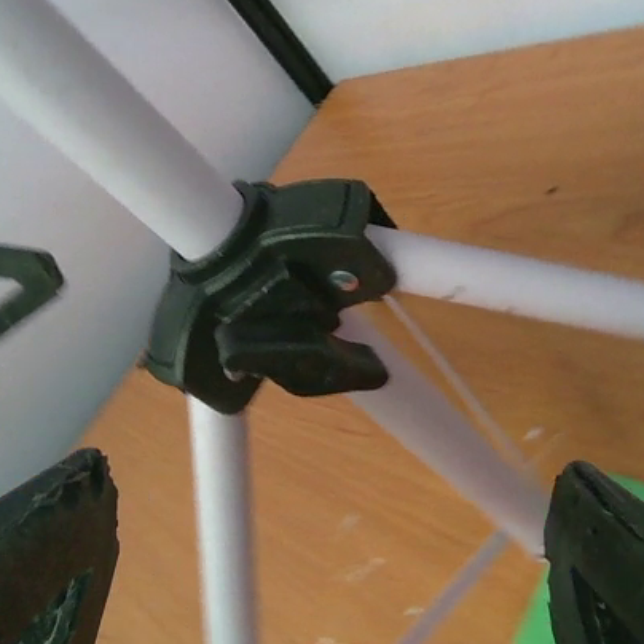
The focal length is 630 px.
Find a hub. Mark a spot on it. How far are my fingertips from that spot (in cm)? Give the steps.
Where the fingertips would meet: pixel (335, 480), depth ~ 9.6 cm
Hub: pixel (271, 295), depth ~ 13.1 cm
Forward = object depth - fingertip depth = 13.1 - 9.6 = 3.5 cm
Right of the fingertips ~ -1.3 cm
Down from the fingertips ~ -2.7 cm
Total distance = sqrt(forward**2 + right**2 + down**2) = sqrt(3.5**2 + (-1.3)**2 + (-2.7)**2) = 4.6 cm
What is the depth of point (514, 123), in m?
0.503
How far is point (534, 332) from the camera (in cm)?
36.8
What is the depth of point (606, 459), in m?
0.299
